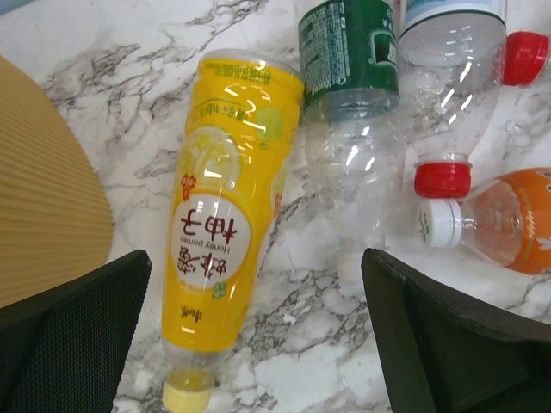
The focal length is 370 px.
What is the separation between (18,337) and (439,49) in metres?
0.248

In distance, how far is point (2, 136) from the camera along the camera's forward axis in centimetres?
18.0

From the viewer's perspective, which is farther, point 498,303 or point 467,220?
point 498,303

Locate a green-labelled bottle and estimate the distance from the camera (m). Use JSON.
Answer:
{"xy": [348, 52], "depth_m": 0.213}

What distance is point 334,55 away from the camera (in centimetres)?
21.6

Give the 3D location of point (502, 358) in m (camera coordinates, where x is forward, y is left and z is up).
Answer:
(0.063, -0.039, -0.026)

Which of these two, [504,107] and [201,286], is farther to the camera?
[504,107]

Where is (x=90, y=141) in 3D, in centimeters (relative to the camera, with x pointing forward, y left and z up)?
(28.1, 14.0, 4.9)

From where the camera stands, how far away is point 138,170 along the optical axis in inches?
10.90

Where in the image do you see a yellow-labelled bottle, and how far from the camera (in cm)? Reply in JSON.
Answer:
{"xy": [227, 224], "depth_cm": 20.7}

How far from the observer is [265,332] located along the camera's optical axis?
0.260 meters

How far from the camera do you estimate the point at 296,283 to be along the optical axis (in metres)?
0.263

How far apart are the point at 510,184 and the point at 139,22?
0.284 m

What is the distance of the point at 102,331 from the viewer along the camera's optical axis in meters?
0.106

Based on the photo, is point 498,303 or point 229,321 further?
point 498,303

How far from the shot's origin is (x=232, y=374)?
0.848 ft

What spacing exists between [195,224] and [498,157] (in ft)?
0.708

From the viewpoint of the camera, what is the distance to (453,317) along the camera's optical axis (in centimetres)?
8.1

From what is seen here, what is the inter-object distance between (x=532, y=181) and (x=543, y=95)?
0.330 feet
